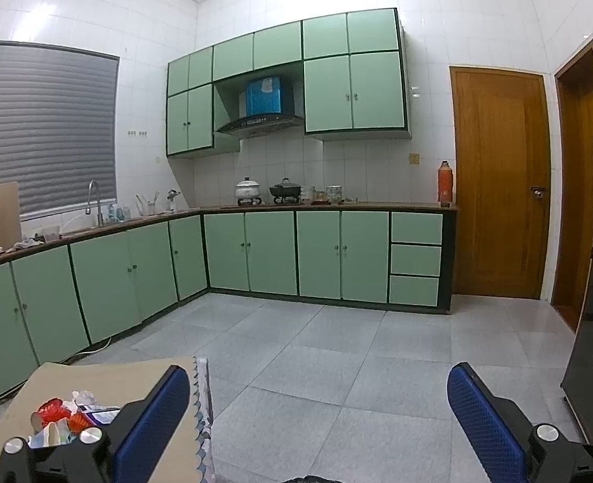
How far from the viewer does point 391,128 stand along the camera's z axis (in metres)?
2.237

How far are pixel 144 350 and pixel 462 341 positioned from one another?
2068 millimetres

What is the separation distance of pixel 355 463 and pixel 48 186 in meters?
2.657

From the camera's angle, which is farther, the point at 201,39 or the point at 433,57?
the point at 201,39

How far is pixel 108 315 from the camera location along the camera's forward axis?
6.333ft

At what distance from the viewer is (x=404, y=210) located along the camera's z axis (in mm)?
2187

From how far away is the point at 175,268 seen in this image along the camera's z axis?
8.520 feet

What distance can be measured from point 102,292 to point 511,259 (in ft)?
10.741

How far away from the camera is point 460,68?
2.288 metres

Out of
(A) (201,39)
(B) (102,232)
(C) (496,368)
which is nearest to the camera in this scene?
(C) (496,368)

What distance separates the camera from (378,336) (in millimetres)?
1956

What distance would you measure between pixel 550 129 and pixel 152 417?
3187 mm

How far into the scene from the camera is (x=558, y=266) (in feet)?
6.841

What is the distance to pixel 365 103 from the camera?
226.0 centimetres

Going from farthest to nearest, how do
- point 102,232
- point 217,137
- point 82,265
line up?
point 217,137 > point 102,232 > point 82,265

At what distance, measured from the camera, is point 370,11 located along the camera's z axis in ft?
6.867

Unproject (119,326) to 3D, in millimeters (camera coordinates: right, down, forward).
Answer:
(-1288, 577, 2003)

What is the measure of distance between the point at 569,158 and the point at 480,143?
0.835 m

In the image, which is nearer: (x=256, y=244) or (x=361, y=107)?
(x=361, y=107)

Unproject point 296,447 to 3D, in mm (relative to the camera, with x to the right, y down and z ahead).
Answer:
(-11, 783, 1048)

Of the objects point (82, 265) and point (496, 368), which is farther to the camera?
point (82, 265)

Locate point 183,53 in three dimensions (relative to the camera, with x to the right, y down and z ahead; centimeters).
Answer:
(-135.3, -223.2, 315.0)

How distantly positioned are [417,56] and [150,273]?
2.930 m
